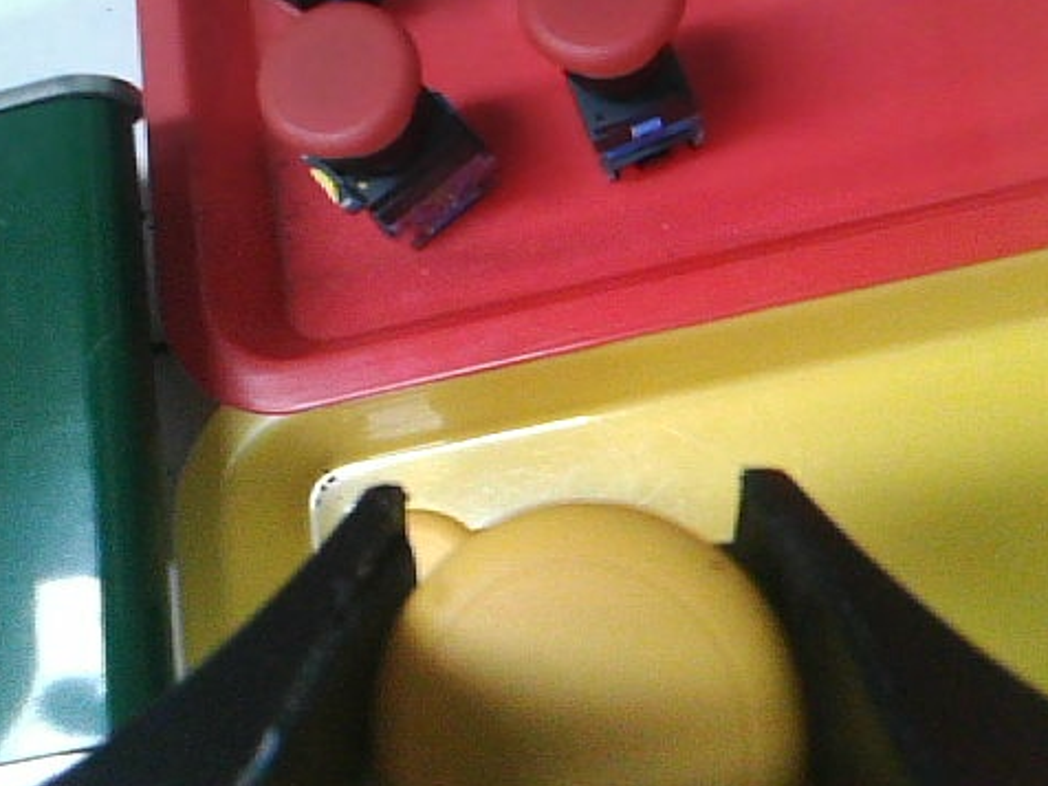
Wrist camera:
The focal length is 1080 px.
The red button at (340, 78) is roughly 3.8 cm across.
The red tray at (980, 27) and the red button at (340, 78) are 17.8 cm apart.
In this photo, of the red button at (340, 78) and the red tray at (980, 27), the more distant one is the red tray.
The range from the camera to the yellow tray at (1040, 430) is 27.8 cm.
